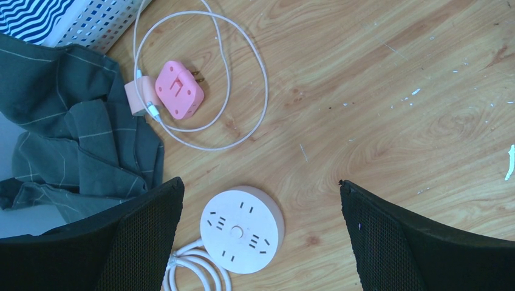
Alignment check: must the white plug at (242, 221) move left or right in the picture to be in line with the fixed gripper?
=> Right.
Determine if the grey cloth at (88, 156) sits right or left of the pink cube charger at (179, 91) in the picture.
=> Left.
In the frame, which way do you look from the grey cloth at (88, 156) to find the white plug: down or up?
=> Down.
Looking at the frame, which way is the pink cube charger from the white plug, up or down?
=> Up.
